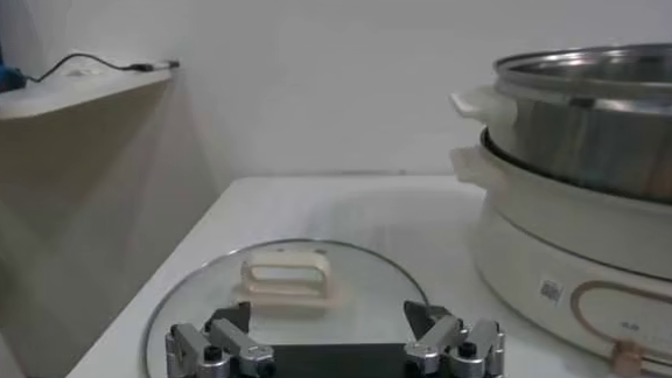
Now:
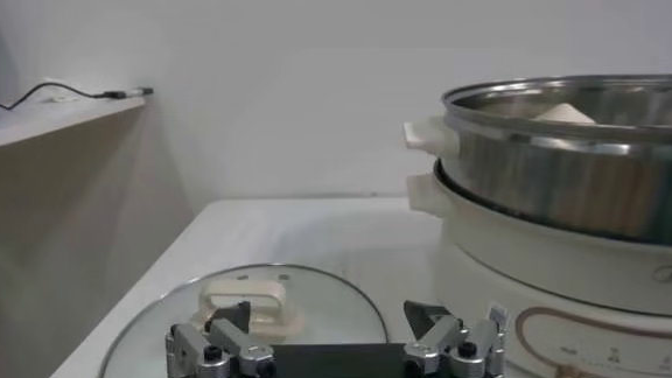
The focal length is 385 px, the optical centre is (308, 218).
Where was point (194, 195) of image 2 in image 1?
[219, 171]
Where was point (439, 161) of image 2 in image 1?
[486, 134]
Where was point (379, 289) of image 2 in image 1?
[416, 265]
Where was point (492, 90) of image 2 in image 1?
[545, 60]
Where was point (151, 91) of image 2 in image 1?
[177, 64]
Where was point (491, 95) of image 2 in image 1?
[544, 65]
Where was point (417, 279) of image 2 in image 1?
[454, 255]
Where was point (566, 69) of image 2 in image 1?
[612, 40]
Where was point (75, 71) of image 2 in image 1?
[100, 44]
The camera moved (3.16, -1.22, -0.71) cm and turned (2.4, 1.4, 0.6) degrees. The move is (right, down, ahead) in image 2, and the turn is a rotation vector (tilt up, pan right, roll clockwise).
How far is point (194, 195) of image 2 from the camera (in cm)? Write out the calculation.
Same point in image 1: (219, 171)
Lens distortion: small
Without the rotation = (219, 171) rotated by (-2.4, -1.4, -0.6) degrees = (209, 188)
Disparity in x = 209 - 194 = 15 px
Pixels from centre = 209 - 308 = -99 px
Depth = (focal length · move right - pixels from centre · move ahead) / disparity = (385 · 3.16 - (-99) · (-0.71)) / 15 = (1216.6 - 70.29) / 15 = 1146.31 / 15 = 76.4 cm
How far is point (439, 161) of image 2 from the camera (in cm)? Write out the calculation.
Same point in image 1: (486, 134)
Lens distortion: small
Without the rotation = (486, 134) rotated by (-2.4, -1.4, -0.6) degrees = (473, 150)
Disparity in x = 473 - 439 = 34 px
Pixels from centre = 473 - 308 = 165 px
Depth = (focal length · move right - pixels from centre · move ahead) / disparity = (385 · 3.16 - 165 · (-0.71)) / 34 = (1216.6 - (-117.15)) / 34 = 1333.75 / 34 = 39.2 cm
